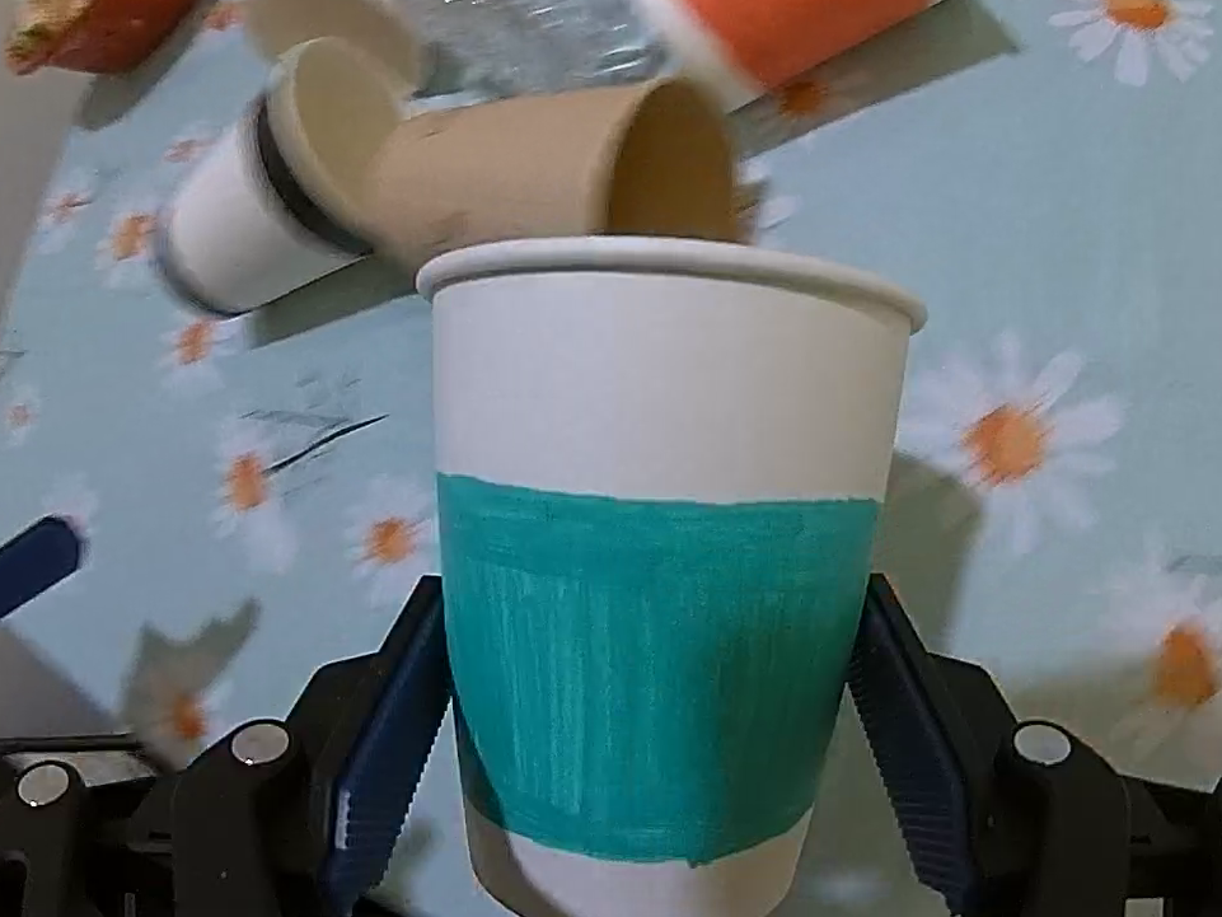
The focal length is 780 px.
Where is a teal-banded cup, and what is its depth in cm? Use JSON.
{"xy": [665, 425], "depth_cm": 8.3}
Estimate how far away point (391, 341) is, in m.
0.253
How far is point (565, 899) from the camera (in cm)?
9.0
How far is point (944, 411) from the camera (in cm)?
18.7
